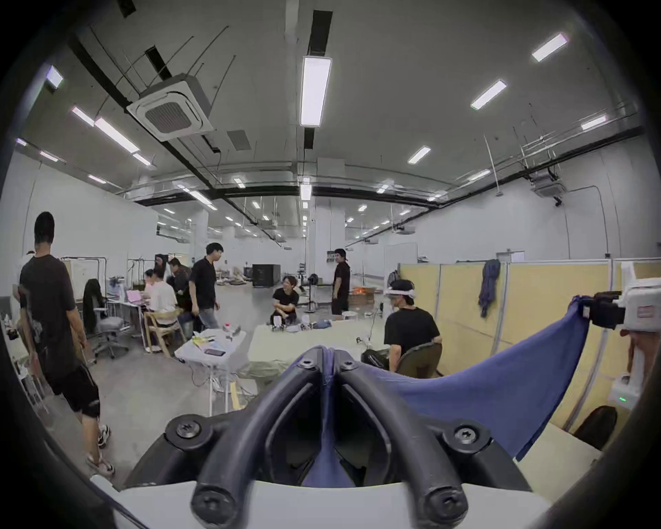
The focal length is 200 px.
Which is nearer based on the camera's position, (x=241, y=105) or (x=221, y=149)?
(x=241, y=105)

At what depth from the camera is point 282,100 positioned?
3366 millimetres

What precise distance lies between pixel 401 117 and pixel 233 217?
7308mm

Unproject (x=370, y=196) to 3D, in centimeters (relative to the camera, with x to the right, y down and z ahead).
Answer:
(130.9, -228.1, 615.1)

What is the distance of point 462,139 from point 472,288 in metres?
5.355

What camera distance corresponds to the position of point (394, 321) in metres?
1.452

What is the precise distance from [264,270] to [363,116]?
6.615m

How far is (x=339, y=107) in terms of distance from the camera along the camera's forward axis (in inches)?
148.43

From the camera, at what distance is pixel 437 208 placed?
669.9cm

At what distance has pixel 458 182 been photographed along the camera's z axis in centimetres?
692.2

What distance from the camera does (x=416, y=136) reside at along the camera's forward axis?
15.165ft

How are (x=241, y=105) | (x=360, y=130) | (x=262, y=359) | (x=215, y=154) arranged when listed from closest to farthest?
(x=262, y=359) → (x=241, y=105) → (x=360, y=130) → (x=215, y=154)

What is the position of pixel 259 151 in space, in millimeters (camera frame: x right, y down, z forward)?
(-2401, -3862, 5645)

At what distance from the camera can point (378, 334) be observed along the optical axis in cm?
224.6

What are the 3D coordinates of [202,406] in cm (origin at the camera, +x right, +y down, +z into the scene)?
(-125.4, 138.0, 131.0)

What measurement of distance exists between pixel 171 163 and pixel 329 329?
7536 mm

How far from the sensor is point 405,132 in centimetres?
456.1

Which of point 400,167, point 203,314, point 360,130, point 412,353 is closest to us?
point 412,353

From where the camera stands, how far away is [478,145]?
4.162 m

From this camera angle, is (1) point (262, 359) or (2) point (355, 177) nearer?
(1) point (262, 359)

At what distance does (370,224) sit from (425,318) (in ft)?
23.265

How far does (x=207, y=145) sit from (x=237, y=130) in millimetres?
1465

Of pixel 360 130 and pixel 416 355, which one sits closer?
pixel 416 355
